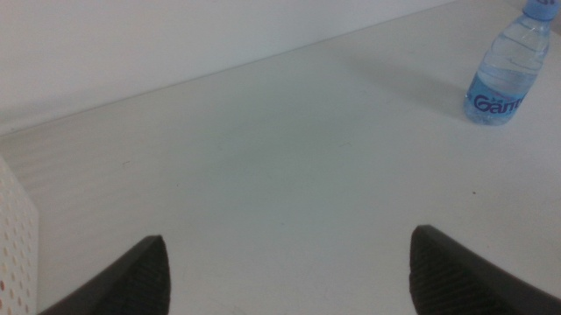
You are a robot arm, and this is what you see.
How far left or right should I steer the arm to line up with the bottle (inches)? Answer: right by 10.1 in
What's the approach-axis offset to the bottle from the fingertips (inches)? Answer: 14.4 in
